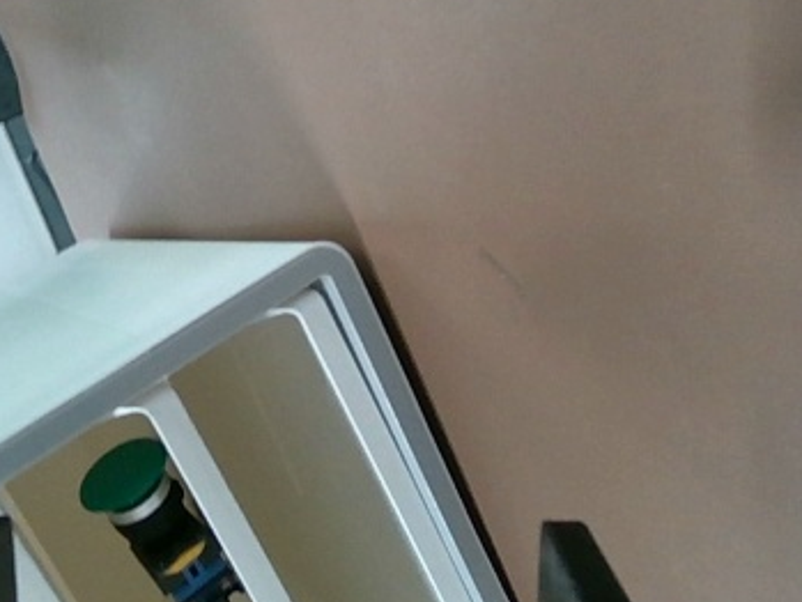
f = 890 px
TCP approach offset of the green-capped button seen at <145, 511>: 7.3 inches
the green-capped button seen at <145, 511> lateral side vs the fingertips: left
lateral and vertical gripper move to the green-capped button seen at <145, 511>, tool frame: 2.5 inches to the left, 2.6 inches down
